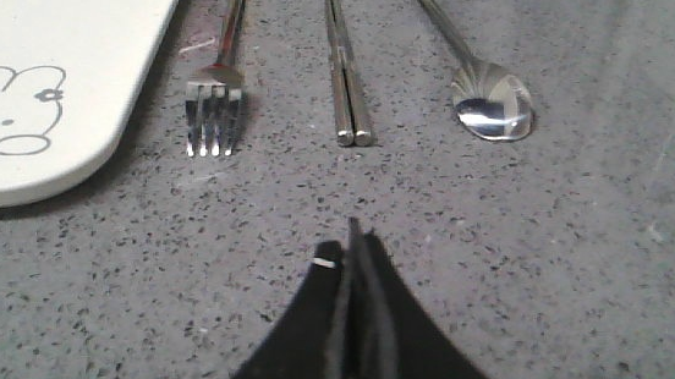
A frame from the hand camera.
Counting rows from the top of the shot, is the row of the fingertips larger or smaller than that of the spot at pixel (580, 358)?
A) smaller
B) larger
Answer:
A)
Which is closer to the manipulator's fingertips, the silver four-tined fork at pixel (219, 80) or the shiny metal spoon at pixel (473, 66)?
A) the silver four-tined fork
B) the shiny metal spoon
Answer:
A)
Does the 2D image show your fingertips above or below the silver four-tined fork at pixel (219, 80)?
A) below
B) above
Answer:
A)
